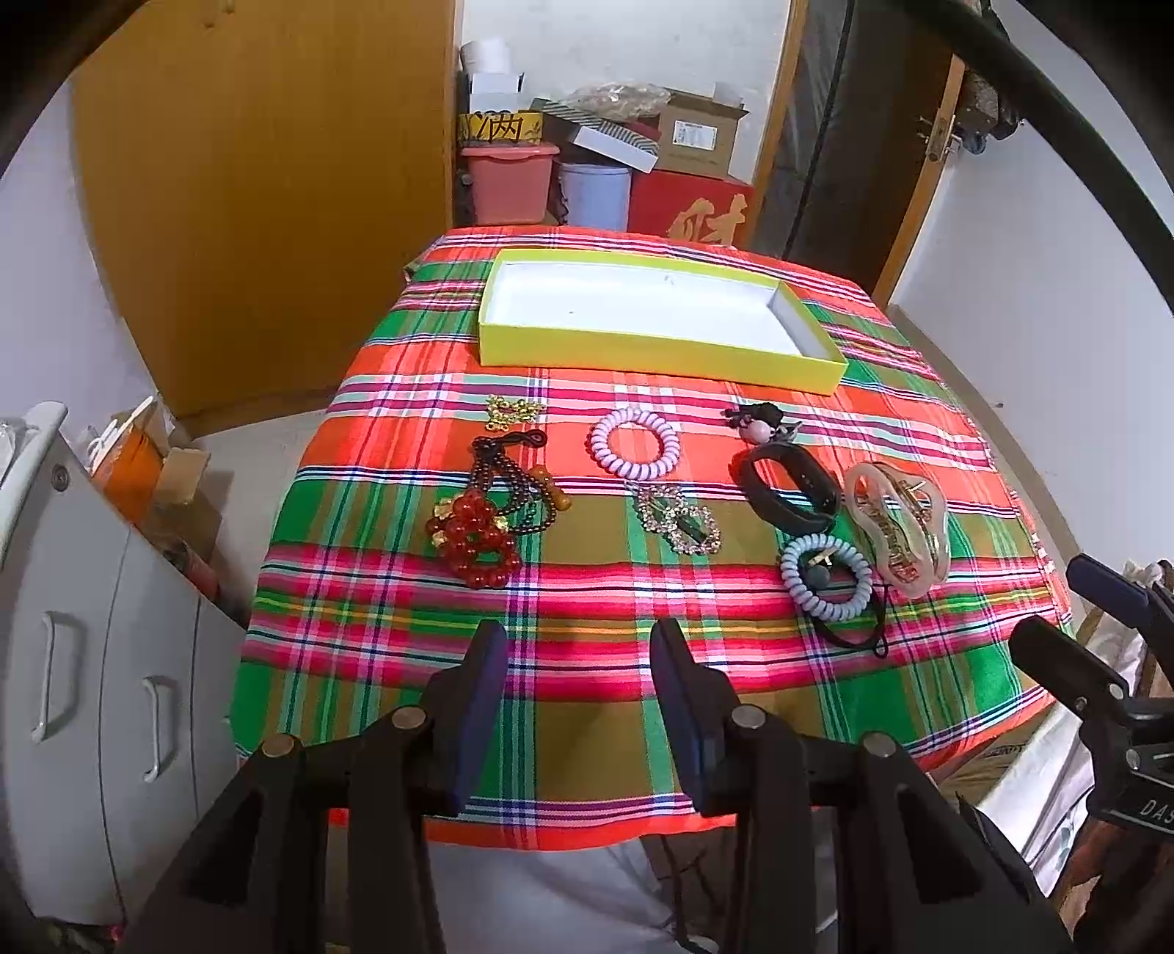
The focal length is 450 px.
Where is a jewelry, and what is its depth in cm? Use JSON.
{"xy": [629, 415], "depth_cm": 26.9}
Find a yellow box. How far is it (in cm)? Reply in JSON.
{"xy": [527, 336], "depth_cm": 27.7}
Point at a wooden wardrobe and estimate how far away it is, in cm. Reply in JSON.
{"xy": [328, 166], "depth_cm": 51.4}
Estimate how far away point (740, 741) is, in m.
0.07
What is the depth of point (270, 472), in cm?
84.9
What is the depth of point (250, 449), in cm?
88.1
